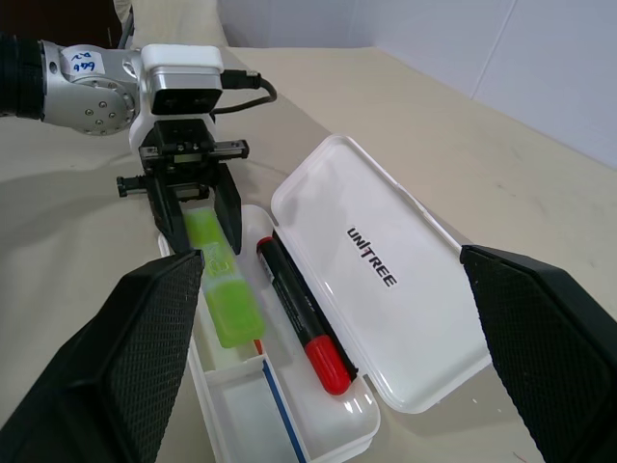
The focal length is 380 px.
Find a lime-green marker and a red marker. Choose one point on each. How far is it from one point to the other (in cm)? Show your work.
Lime-green marker: pixel (229, 298), depth ~ 23.8 cm
Red marker: pixel (320, 349), depth ~ 23.6 cm
Difference across the image ~ 6.5 cm
Depth difference = 23.8 - 23.6 = 0.2 cm
Distance = sqrt(difference across the image**2 + depth difference**2) = sqrt(6.5**2 + 0.2**2) = 6.5 cm
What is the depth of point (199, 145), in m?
0.267
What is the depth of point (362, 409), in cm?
22.5
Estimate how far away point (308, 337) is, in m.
0.243
